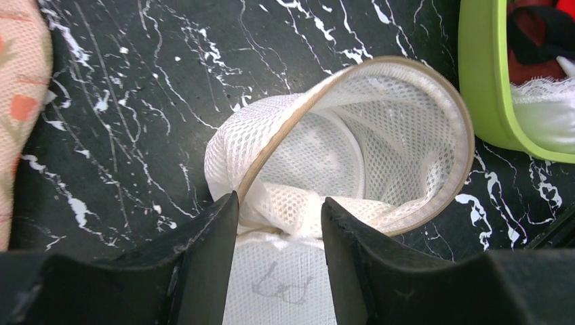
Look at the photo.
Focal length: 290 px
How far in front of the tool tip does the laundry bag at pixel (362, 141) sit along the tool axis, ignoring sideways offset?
Roughly 130 millimeters.

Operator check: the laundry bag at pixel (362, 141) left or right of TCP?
Going by the photo, right.

